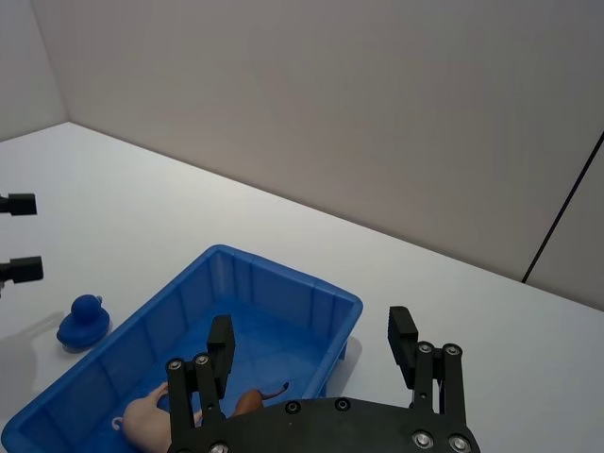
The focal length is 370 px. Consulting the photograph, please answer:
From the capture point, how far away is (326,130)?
1.743ft

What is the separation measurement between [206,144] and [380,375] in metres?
0.49

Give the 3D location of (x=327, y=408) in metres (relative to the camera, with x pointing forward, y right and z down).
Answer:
(0.114, 0.008, 0.056)

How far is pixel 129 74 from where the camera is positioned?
0.68 metres

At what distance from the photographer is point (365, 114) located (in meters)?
0.49

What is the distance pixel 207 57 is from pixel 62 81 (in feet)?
1.42

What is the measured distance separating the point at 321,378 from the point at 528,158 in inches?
13.07

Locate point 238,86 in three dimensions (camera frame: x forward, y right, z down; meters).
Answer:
(0.572, -0.096, -0.217)

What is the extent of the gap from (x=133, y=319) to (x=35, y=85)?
0.70m

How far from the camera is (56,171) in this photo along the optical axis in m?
0.66

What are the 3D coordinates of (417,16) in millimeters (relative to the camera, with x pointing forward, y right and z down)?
(401, 127, -229)

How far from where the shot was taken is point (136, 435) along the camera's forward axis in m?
0.29

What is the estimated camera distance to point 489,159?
0.43 m

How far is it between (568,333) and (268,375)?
0.34 metres

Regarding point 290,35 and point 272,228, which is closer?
point 290,35

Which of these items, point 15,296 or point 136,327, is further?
point 15,296

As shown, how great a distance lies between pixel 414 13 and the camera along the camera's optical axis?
1.316ft

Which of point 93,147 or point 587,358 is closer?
point 587,358

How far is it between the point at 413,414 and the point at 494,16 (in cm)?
40.2

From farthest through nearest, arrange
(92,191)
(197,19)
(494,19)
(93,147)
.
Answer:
(93,147), (92,191), (197,19), (494,19)

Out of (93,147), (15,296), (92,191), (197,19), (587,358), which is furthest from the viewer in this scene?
(93,147)

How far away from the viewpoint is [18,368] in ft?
1.20

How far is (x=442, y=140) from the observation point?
0.45m
